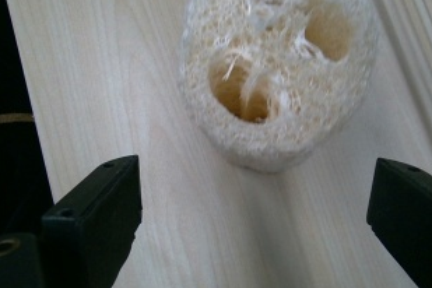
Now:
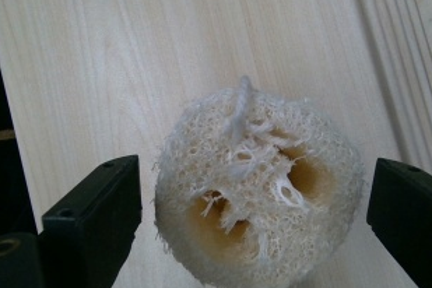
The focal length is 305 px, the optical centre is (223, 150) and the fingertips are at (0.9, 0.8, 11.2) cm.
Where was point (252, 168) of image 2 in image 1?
[272, 18]
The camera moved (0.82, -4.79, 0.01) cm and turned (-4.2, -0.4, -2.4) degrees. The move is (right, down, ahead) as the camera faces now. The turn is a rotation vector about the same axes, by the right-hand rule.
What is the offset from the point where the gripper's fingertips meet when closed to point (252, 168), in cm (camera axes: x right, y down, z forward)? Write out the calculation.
Same point in image 1: (272, 18)
Lens distortion: small
Corrected for the turn = (272, 18) rotated by (4.2, 0.4, 2.4) degrees = (282, -7)
Disparity in y = -7 - 168 = -175 px
Pixels from centre = -7 - 150 = -157 px
Depth = (focal length * move down - pixels from centre * move ahead) / disparity = (305 * (-4.79) - (-157) * 0.01) / (-175) = (-1460.95 - (-1.57)) / (-175) = -1459.38 / (-175) = 8.3 cm
Right of the camera = (x - centre x) * depth / focal length = (252 - 223) * 8.3 / 305 = 0.8 cm
Down from the camera = (y - centre y) * depth / focal length = (168 - 150) * 8.3 / 305 = 0.5 cm
Offset = (right, down, depth) - fingertips = (0.8, 0.5, 8.3) - (0.9, 0.8, 11.2) = (-0.1, -0.3, -2.9) cm
Between the fingers? maybe
